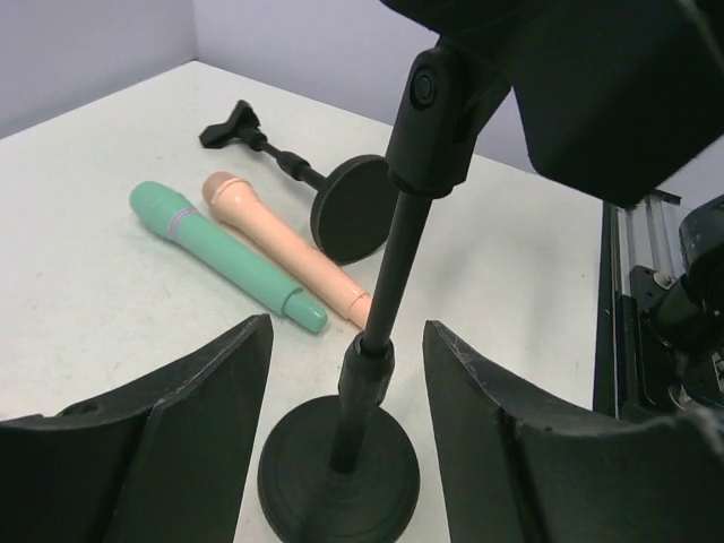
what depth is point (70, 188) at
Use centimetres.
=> 47.8
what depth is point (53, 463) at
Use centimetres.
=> 4.9
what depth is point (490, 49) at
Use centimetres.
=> 9.5
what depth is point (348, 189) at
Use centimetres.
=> 39.8
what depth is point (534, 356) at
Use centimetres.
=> 40.3
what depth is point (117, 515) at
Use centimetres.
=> 6.4
